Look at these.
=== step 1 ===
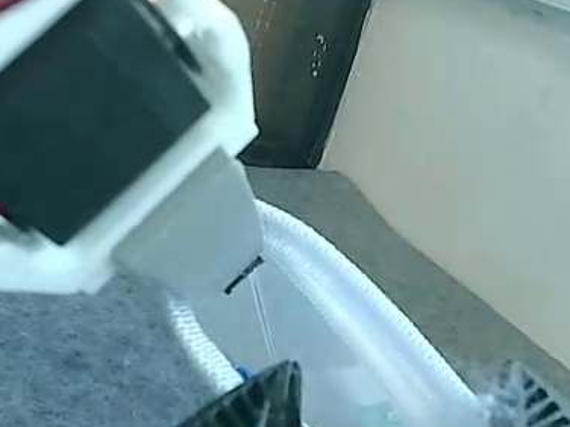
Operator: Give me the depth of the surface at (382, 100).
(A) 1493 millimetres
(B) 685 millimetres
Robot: (B) 685 millimetres
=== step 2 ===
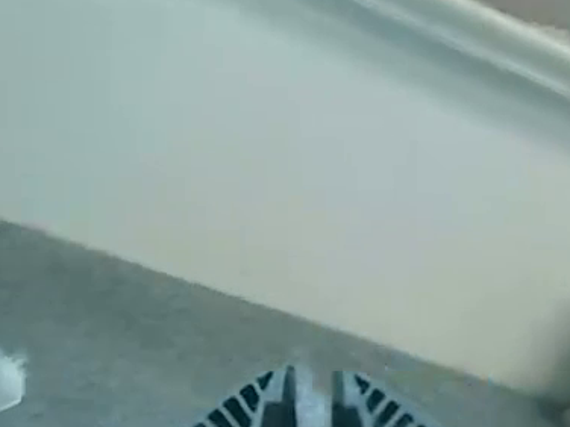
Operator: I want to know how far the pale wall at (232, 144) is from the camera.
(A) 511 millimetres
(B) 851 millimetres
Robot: (A) 511 millimetres
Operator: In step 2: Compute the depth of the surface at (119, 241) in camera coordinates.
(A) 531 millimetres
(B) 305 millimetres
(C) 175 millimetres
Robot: (A) 531 millimetres
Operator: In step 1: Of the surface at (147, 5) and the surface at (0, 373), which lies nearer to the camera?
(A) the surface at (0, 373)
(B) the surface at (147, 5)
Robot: (B) the surface at (147, 5)
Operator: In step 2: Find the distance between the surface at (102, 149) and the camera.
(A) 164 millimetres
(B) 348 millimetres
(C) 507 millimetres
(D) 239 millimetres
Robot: (C) 507 millimetres
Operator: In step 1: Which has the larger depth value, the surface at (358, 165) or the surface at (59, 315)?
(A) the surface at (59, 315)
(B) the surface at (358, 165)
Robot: (B) the surface at (358, 165)
